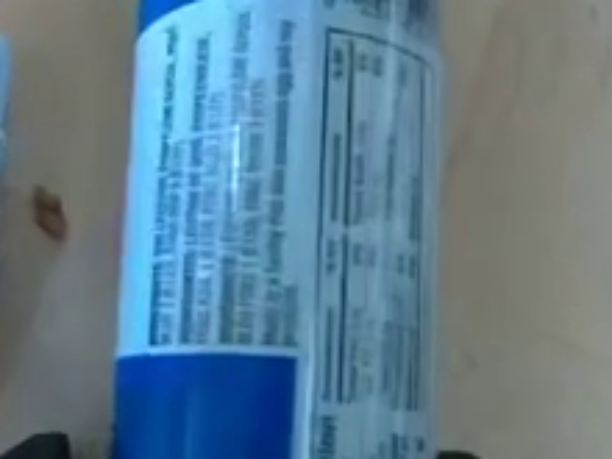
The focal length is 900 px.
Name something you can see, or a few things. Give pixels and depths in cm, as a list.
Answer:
- large blue bottle (276,229): 8.2 cm

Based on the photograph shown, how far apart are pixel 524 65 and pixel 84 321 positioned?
0.239 feet

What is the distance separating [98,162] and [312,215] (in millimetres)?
40

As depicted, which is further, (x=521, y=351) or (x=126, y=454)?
(x=521, y=351)

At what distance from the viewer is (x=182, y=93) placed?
0.087m

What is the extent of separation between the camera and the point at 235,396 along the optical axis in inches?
3.08

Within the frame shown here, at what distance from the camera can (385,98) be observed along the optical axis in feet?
0.296

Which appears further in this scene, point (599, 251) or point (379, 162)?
point (599, 251)

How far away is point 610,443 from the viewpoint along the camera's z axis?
0.129 meters

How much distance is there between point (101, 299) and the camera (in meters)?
0.110

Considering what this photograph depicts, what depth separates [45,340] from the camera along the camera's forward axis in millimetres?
106

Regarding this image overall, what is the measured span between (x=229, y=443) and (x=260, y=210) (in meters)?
0.021

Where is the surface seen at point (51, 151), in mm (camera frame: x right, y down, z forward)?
(-32, -10, 111)

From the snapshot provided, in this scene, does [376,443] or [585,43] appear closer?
[376,443]

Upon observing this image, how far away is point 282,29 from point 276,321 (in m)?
0.028

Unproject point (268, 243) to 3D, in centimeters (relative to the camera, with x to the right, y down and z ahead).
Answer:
(-0.4, 0.1, 8.2)

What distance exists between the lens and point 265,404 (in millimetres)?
79

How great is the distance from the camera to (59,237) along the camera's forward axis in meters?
0.109
